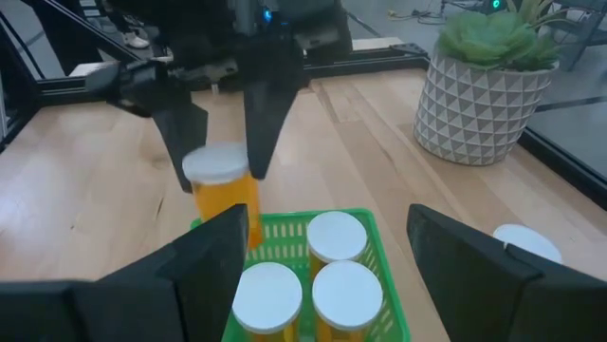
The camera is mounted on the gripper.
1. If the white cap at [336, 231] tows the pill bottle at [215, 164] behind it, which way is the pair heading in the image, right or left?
Right.
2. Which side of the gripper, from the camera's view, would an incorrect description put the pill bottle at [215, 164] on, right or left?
Right.
